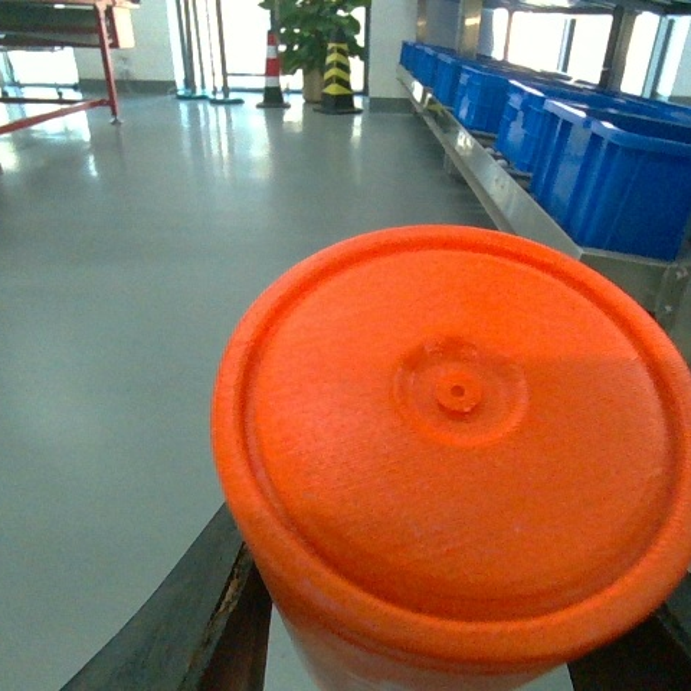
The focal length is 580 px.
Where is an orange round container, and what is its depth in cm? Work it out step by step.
Pixel: (465, 452)
Edge pixels: (361, 237), (565, 659)
Size in the image = sqrt((565 - 361)**2 + (659 - 237)**2) = 469 px
Physical size ~ 5.0 cm
Depth = focal length * physical size / size in the image = 580 * 5.0 / 469 = 6.2 cm
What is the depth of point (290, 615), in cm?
6.6
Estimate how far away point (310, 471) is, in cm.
6.1
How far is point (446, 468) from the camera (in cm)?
6.1
